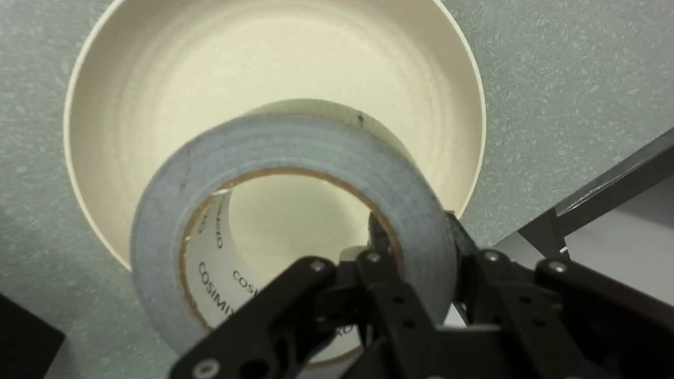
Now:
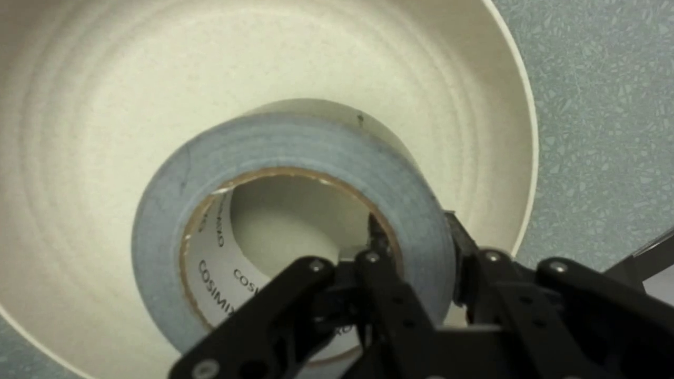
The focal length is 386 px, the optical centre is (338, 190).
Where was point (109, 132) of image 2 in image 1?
[177, 104]
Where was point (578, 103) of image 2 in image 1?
[517, 95]
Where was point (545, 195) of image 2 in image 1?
[492, 161]
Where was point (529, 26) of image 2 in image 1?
[484, 38]
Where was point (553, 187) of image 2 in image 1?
[497, 156]
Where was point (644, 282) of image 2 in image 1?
[566, 238]
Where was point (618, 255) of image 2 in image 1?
[542, 208]
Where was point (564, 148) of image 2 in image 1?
[507, 127]
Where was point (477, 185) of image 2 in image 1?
[444, 152]
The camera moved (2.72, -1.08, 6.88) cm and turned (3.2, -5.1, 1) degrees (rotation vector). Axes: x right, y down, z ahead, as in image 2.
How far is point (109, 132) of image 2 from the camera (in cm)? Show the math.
Same point in image 1: (177, 104)
Lens distortion: small
Corrected for the turn = (177, 104) rotated by (-3.2, 5.1, -1) degrees = (216, 131)
Parallax in x = 216 - 109 = 107 px
Pixels from centre = 216 - 338 = -122 px
Depth = (focal length · move right - pixels from centre · move ahead) / parallax = (386 · 2.72 - (-122) · 6.88) / 107 = (1049.92 - (-839.36)) / 107 = 1889.28 / 107 = 17.7 cm
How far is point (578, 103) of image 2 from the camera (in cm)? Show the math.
Same point in image 1: (517, 95)
Lens distortion: small
Corrected for the turn = (517, 95) rotated by (-3.2, 5.1, -1) degrees = (556, 110)
Parallax in x = 556 - 578 = -22 px
Pixels from centre = 556 - 338 = 218 px
Depth = (focal length · move right - pixels from centre · move ahead) / parallax = (386 · 2.72 - 218 · 6.88) / (-22) = (1049.92 - 1499.84) / (-22) = -449.92 / (-22) = 20.5 cm
